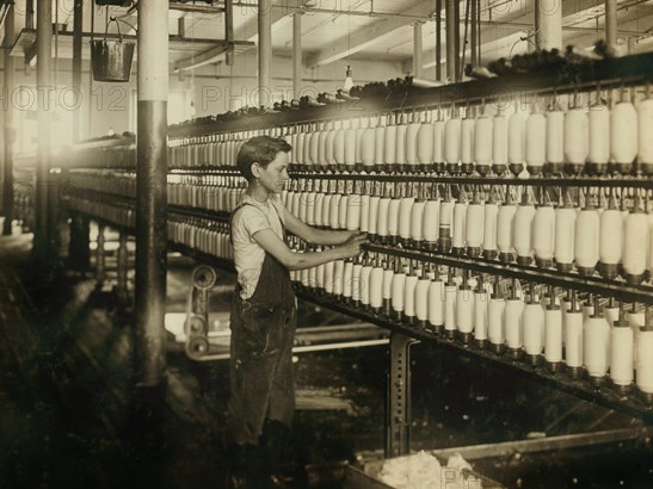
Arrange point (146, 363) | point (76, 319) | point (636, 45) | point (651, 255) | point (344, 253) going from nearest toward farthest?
point (651, 255)
point (344, 253)
point (146, 363)
point (76, 319)
point (636, 45)

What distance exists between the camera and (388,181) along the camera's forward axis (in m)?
4.53

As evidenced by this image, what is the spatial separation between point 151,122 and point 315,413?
2.60 m

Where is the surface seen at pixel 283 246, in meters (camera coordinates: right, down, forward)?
(-0.22, 0.01, 3.97)

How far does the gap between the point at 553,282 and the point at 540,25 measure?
2.54 metres

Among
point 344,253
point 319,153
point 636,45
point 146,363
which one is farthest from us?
point 636,45

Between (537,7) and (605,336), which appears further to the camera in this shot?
(537,7)

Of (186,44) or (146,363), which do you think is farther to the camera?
(186,44)

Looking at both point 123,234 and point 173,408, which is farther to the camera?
point 123,234

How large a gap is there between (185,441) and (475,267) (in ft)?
7.39

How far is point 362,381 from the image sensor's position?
6.31 m

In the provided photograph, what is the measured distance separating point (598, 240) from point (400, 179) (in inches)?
55.0

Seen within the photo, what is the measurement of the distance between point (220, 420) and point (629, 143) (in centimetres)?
339

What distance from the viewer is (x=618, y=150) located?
2888 millimetres

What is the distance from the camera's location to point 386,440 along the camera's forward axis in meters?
4.17

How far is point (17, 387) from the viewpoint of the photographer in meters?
5.93

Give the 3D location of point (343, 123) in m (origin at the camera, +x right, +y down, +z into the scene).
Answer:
(0.11, -0.78, 4.95)

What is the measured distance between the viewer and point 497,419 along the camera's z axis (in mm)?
5359

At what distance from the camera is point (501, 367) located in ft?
11.4

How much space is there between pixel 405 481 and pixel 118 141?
7995 millimetres

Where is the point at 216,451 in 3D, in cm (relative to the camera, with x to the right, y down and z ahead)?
(-66, 125, 463)

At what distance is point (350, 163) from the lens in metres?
4.63

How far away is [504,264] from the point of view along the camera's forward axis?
138 inches
